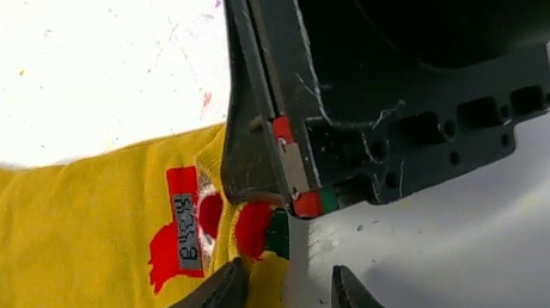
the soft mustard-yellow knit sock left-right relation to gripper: left
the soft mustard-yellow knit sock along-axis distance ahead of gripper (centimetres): 2.6
